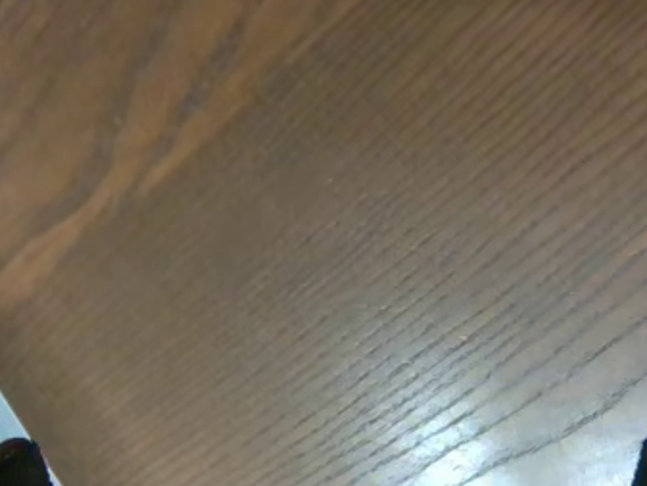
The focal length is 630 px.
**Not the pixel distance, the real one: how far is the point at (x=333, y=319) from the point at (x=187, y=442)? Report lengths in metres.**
0.086 m.

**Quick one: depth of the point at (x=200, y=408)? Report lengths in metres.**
0.255 m.

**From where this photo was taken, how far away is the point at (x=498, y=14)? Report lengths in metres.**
0.199 m.

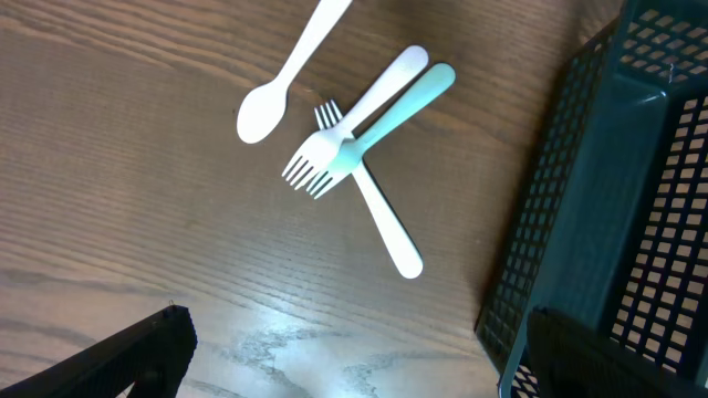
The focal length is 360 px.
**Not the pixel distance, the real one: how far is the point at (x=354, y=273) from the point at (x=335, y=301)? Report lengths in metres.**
0.028 m.

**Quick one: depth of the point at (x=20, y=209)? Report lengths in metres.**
0.288 m.

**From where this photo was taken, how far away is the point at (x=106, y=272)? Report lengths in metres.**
0.292 m.

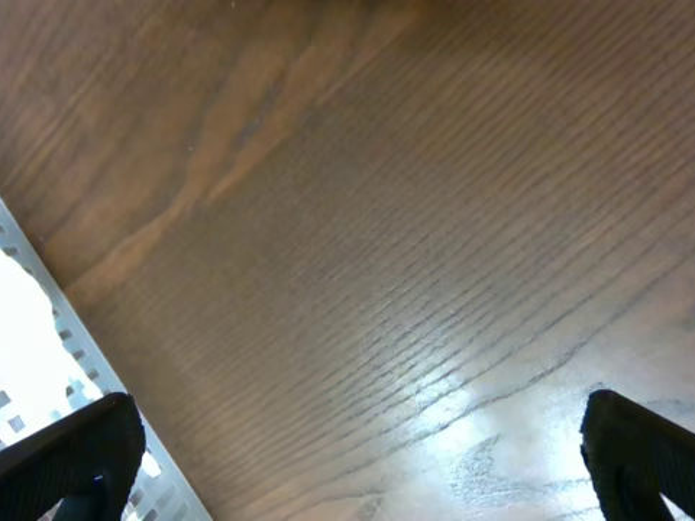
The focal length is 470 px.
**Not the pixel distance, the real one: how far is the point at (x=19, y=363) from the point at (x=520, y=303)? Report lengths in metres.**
0.244 m.

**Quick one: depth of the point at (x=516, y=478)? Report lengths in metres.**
0.237 m.

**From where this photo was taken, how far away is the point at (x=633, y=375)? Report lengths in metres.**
0.211 m.

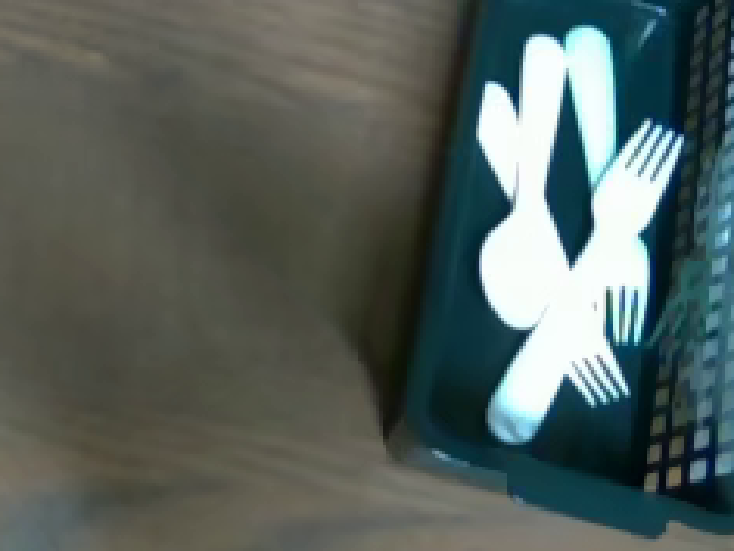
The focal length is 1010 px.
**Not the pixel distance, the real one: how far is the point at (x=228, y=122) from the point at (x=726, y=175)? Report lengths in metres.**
0.211 m.

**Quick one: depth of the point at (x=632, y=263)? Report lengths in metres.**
0.472 m.

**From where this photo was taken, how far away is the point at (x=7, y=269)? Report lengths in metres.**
0.418 m.

